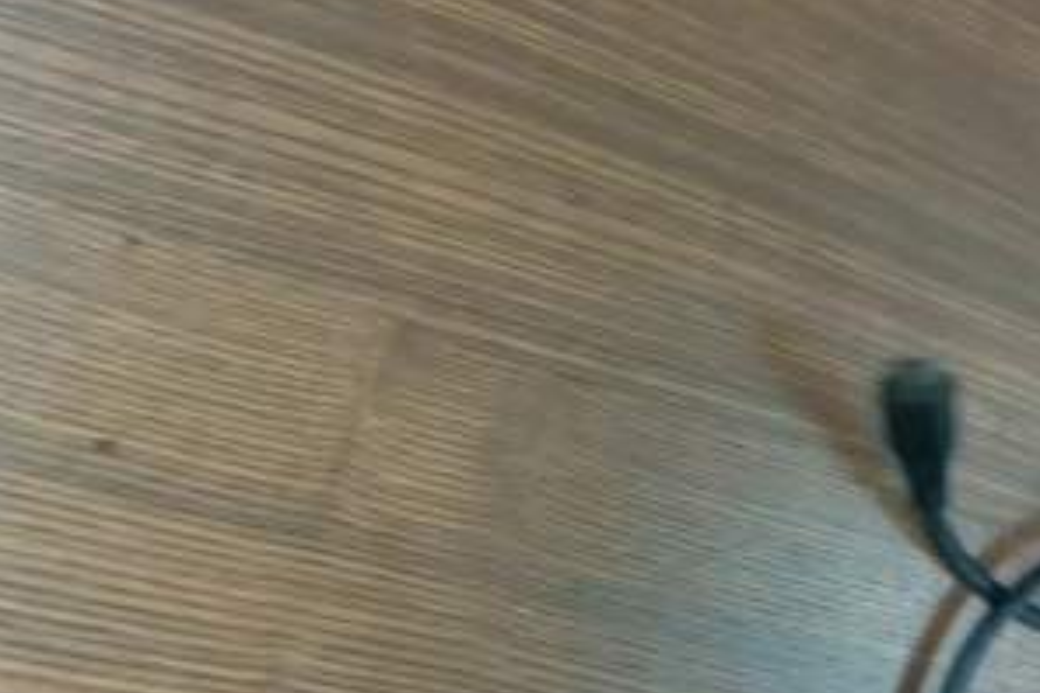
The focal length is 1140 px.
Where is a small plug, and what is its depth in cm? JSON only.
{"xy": [915, 390], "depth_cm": 27.8}
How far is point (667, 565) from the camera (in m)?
0.264
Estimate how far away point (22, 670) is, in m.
0.223
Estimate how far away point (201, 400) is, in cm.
22.6
